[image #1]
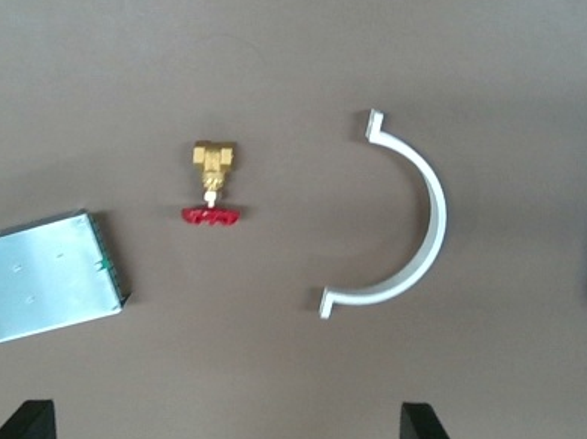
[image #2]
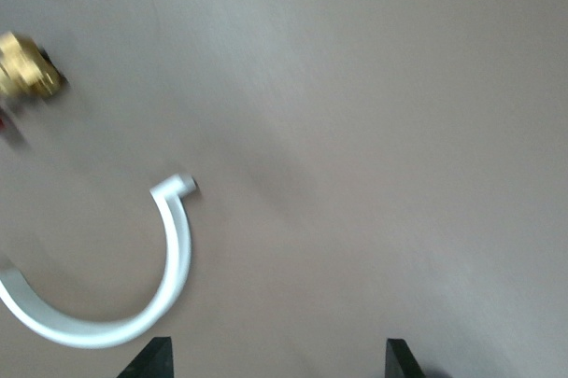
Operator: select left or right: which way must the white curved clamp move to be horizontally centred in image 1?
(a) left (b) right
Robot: (a)
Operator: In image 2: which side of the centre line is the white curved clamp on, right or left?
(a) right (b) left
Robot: (b)
